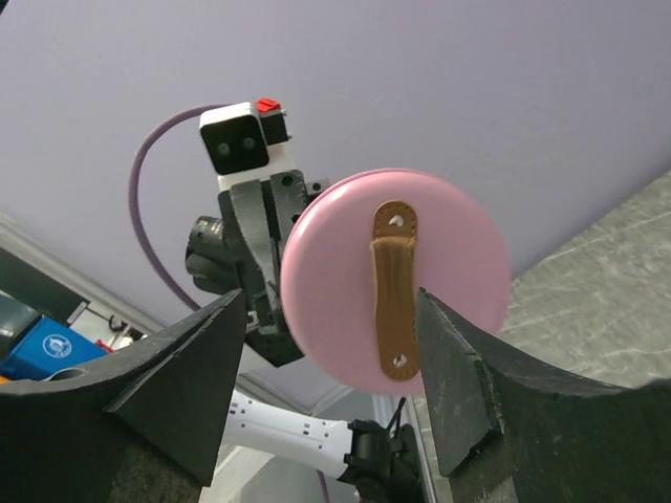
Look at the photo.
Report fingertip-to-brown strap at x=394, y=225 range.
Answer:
1.9 in.
